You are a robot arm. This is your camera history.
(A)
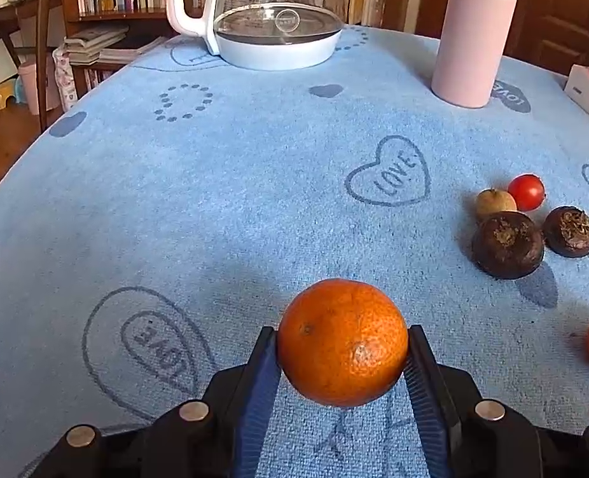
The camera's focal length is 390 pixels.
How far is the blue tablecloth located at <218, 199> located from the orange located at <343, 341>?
16.0 centimetres
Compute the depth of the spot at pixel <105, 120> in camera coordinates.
29.1 centimetres
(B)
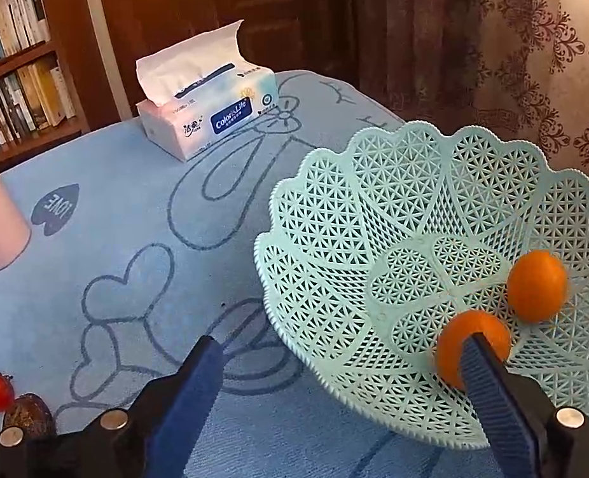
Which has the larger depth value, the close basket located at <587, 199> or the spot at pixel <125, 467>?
the close basket located at <587, 199>
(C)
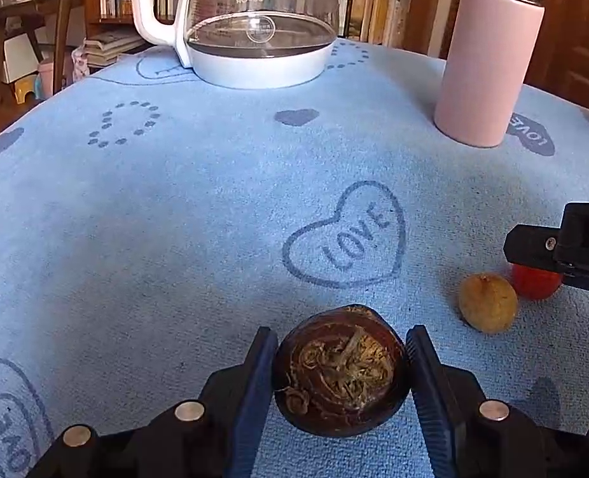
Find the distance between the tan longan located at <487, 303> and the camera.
14.9 centimetres
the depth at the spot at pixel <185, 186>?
21.8 centimetres
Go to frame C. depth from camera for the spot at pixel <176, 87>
31.1 centimetres
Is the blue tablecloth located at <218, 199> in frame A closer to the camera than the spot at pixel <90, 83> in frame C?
yes
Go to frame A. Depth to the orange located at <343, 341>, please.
9.9 centimetres
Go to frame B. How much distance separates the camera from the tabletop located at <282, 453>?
16.9 centimetres
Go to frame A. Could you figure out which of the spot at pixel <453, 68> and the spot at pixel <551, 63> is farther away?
the spot at pixel <551, 63>
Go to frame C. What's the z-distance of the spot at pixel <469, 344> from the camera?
15.4 centimetres
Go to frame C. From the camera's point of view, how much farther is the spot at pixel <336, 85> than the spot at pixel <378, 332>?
22.9 centimetres
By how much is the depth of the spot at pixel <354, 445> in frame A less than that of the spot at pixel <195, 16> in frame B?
89.7 centimetres
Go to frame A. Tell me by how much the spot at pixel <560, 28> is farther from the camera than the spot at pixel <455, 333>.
74.7 centimetres
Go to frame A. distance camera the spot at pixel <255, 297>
19.3 centimetres
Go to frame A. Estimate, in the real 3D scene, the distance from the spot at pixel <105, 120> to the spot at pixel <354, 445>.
29.7 centimetres
